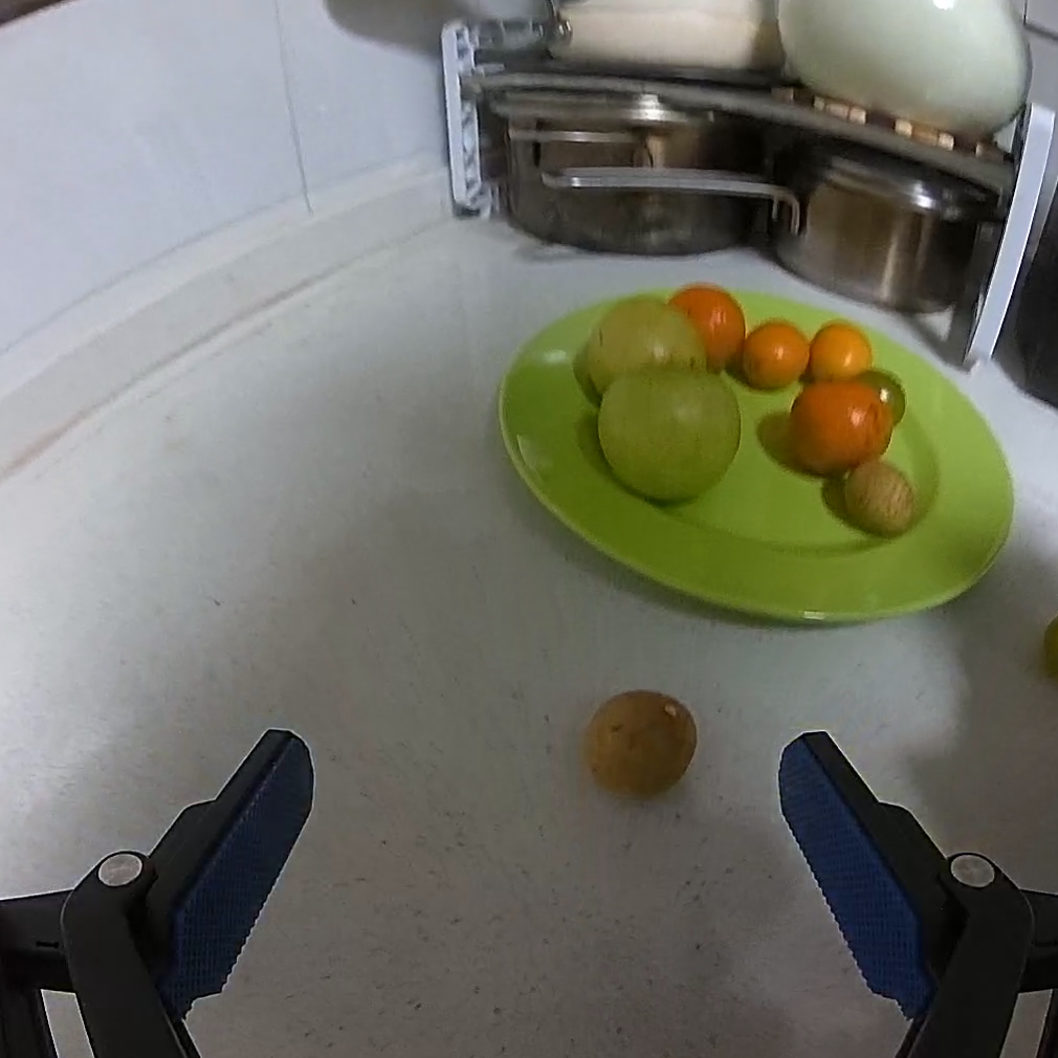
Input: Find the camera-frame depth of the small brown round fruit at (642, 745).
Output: The depth of the small brown round fruit at (642, 745) is 149 mm.
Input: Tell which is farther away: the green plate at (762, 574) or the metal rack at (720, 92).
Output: Checking the green plate at (762, 574) against the metal rack at (720, 92), the farther from the camera turns out to be the metal rack.
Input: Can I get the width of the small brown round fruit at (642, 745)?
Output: A grasp on the small brown round fruit at (642, 745) requires a jaw opening of about 27 mm.
